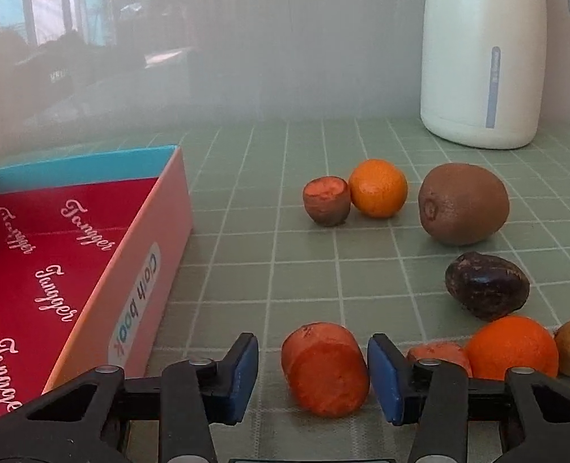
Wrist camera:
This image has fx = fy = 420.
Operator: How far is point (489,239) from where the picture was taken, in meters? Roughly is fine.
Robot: The depth is 0.25 m.
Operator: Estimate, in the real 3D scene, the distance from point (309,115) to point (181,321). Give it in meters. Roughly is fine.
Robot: It comes to 0.35 m.
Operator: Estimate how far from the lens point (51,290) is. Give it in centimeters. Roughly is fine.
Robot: That's 23 cm.
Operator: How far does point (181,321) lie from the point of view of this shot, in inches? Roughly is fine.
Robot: It's 8 in away.
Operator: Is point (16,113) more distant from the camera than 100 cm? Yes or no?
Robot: No
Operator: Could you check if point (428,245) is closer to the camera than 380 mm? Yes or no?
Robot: Yes
